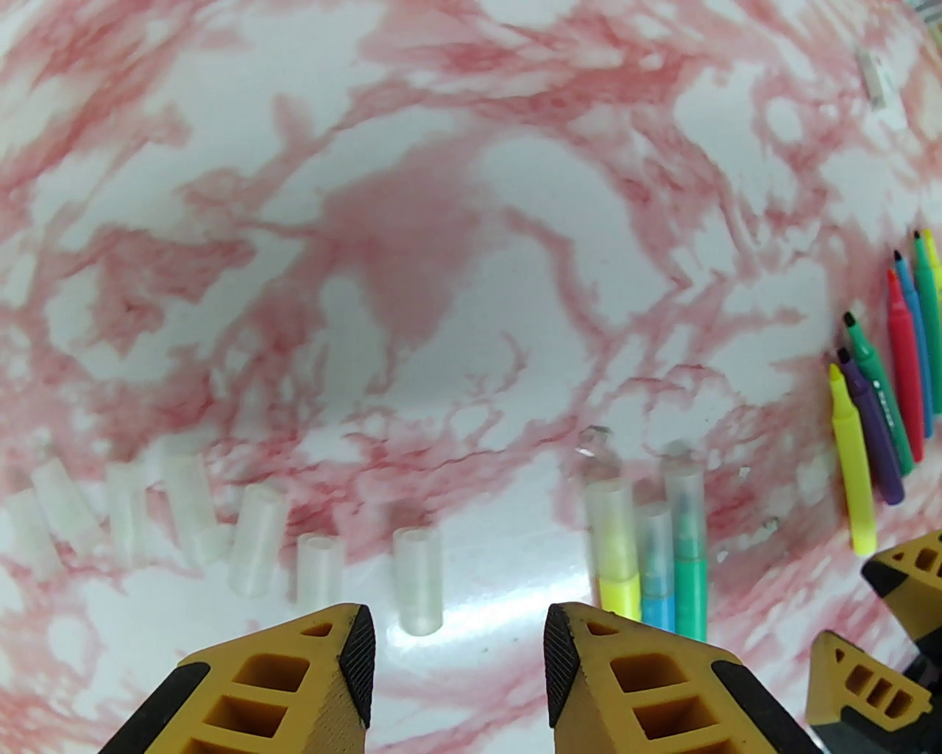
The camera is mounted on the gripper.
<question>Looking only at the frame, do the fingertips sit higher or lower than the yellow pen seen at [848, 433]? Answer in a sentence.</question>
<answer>In the frame, the fingertips appear lower than the yellow pen seen at [848, 433].</answer>
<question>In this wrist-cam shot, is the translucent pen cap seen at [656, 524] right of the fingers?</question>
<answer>Yes.</answer>
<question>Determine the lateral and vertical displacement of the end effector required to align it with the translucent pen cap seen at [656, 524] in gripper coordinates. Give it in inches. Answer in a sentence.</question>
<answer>It's 3.1 inches to the right and 1.5 inches down in the gripper's frame.</answer>
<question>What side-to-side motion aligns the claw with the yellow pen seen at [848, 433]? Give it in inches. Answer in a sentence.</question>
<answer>The sideways correction needed to align the end effector with the yellow pen seen at [848, 433] is 7.6 inches to the right.</answer>
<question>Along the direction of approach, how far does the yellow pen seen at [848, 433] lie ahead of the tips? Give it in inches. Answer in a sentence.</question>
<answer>Along the gripper's pointing direction, the yellow pen seen at [848, 433] lies ahead of the fingertips by 3.0 inches.</answer>
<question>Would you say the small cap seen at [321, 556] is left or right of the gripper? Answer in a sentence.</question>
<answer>Measured against the claw, the small cap seen at [321, 556] lies left.</answer>
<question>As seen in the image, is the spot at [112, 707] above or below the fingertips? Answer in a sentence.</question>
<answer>The spot at [112, 707] appears below the fingertips in the image.</answer>
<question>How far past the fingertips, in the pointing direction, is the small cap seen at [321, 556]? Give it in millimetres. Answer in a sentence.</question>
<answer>To be level with the small cap seen at [321, 556], the gripper must still advance 50 millimetres.</answer>
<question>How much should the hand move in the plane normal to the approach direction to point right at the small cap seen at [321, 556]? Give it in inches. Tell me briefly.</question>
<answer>Shift 1.4 inches to the left and 1.5 inches down.</answer>
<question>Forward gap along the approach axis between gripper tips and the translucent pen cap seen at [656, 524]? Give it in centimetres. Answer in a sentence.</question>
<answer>The along-axis distance from the fingertips to the translucent pen cap seen at [656, 524] works out to 5.8 centimetres.</answer>
